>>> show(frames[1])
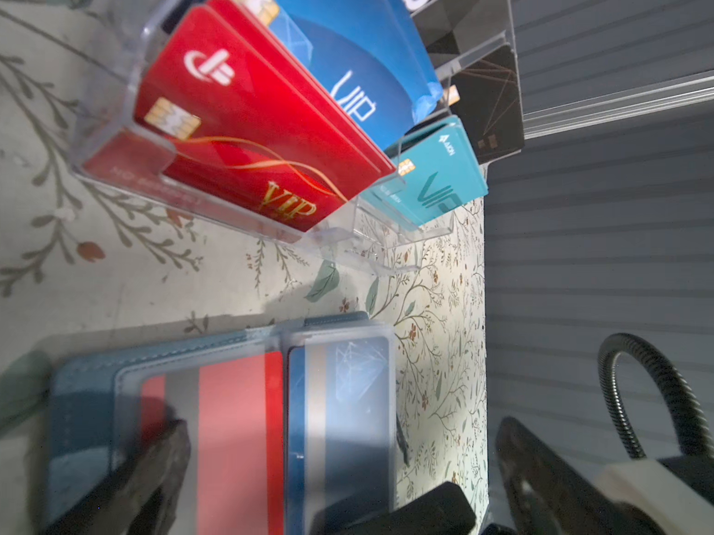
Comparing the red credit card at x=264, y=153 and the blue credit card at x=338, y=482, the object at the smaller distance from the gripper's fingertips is the blue credit card.
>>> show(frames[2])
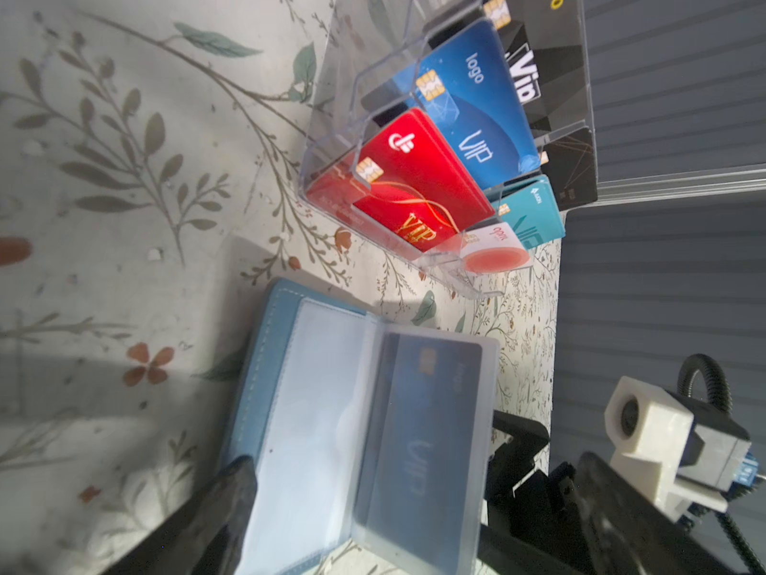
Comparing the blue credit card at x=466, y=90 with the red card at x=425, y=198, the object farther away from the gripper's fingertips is the blue credit card.
